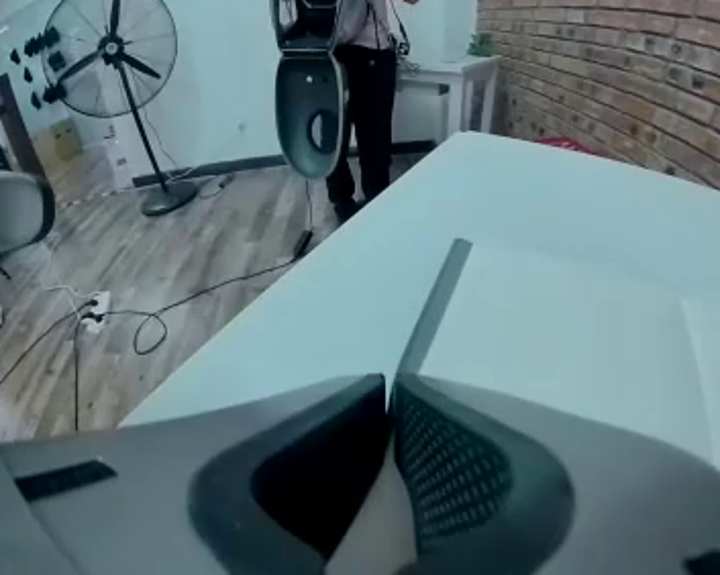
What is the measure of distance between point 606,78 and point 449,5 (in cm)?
122.7

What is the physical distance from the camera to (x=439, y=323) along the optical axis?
6.79 inches

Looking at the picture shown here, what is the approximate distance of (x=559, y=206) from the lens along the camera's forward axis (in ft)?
0.764

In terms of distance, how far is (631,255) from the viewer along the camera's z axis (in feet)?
0.594

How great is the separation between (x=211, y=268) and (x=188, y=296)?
0.576ft

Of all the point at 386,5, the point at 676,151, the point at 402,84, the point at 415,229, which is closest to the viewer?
the point at 415,229

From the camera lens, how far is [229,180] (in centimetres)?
197.5

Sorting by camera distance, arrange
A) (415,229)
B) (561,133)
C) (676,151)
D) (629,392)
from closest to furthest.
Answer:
(629,392), (415,229), (676,151), (561,133)

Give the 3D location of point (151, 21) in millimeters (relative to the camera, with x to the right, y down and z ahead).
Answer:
(-1205, -1372, 1147)

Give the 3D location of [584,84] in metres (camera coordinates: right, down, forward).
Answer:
(0.727, -0.638, 0.703)

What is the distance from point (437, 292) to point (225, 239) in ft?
5.066

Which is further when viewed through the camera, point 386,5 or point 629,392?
point 386,5

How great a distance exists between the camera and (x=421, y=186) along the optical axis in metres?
0.281

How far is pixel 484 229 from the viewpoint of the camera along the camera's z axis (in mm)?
226

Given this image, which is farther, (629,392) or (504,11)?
(504,11)

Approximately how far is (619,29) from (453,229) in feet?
3.093

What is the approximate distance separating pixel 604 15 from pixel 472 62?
0.532 meters

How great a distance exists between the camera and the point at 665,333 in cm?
13.5

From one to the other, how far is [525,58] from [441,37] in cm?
70.1

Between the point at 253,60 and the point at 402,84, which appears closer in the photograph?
the point at 402,84

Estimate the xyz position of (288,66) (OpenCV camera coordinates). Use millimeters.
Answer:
(-256, -716, 849)

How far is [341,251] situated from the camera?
227 millimetres

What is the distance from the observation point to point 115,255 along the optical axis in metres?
1.537
